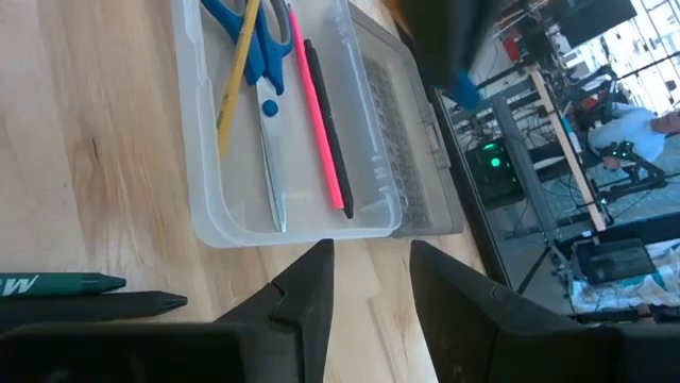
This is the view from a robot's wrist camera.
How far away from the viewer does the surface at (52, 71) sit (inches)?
Around 5.6in.
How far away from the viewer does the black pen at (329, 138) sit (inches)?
Around 9.8in.
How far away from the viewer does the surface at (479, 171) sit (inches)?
Around 102.4in.
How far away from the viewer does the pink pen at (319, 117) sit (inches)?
Around 9.7in.
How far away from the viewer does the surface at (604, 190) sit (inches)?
Around 106.1in.
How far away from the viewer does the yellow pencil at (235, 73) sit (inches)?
Around 7.7in.
